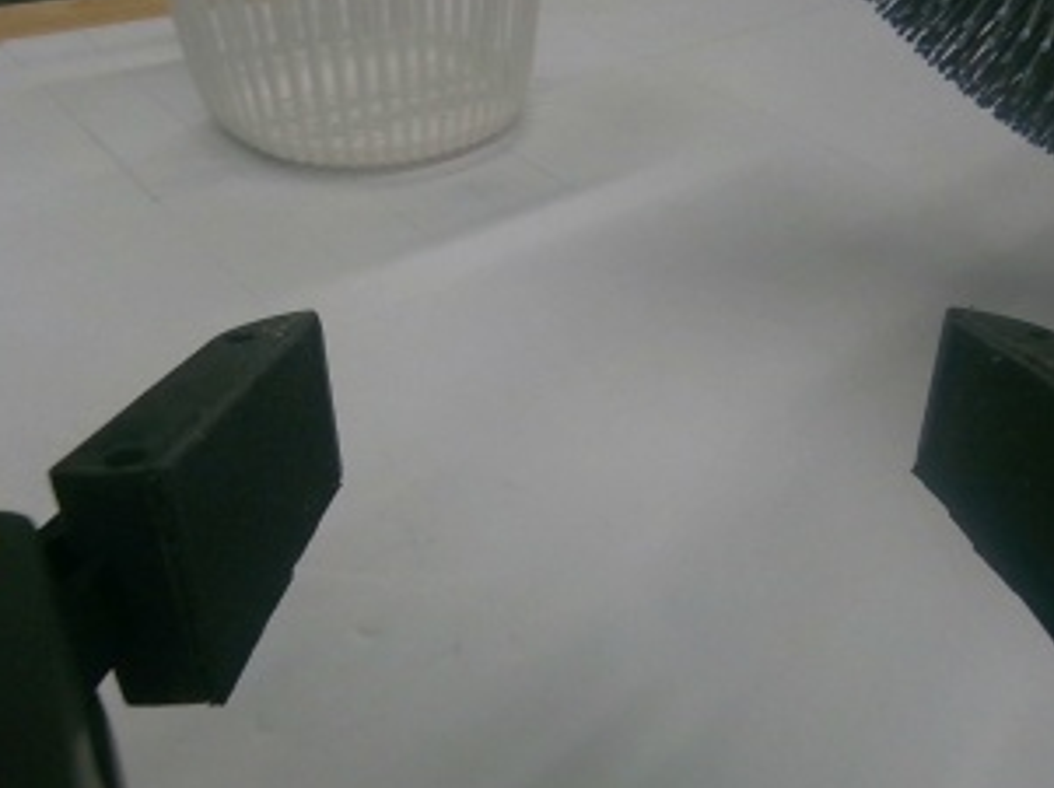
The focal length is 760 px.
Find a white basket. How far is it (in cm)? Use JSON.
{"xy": [355, 75], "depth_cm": 24.8}
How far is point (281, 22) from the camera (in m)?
0.23
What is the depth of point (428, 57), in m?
0.26
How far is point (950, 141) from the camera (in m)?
0.36
